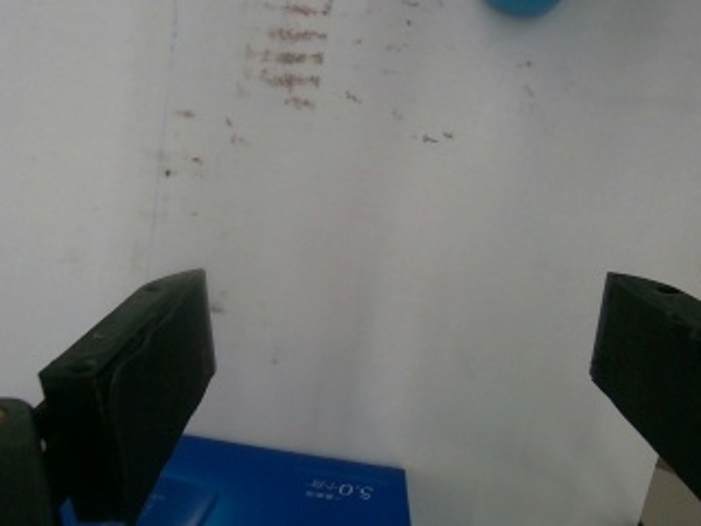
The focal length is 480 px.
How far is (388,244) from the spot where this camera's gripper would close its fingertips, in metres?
0.139

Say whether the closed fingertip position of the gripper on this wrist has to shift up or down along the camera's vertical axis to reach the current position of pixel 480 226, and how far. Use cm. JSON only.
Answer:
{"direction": "up", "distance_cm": 2.6}

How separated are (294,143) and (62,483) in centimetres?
20.4

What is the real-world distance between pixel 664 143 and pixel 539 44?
82 millimetres

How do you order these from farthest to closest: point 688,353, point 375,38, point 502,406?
1. point 502,406
2. point 375,38
3. point 688,353

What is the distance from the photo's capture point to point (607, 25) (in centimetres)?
23.4

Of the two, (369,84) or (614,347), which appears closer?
(614,347)

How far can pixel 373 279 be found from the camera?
254 mm

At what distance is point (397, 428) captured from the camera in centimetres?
26.4

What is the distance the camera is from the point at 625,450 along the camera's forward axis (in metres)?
0.264

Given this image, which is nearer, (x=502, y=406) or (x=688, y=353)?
(x=688, y=353)

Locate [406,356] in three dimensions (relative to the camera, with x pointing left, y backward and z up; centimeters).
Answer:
(-3.0, -25.9, -5.1)

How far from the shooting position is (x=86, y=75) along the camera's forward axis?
0.244 m

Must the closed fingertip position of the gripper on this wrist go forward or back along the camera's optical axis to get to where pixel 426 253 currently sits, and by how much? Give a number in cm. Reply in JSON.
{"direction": "forward", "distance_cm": 13.7}

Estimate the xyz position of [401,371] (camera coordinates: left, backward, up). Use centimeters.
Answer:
(-2.8, -26.0, -5.9)

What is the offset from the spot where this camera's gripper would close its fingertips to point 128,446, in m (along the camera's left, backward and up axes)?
(0.041, 0.048, -0.018)

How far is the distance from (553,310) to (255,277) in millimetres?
160

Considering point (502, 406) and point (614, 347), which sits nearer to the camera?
point (614, 347)

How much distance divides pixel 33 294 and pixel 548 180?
28.3 centimetres

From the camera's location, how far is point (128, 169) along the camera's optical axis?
0.821 ft

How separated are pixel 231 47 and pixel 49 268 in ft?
0.504

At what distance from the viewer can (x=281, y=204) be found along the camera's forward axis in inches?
9.83

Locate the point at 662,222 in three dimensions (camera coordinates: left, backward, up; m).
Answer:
(-0.164, -0.246, 0.021)

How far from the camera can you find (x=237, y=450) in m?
0.263

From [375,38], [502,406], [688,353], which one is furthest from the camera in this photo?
[502,406]

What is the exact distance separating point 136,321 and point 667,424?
0.085 metres

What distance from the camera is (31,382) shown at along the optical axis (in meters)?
0.268
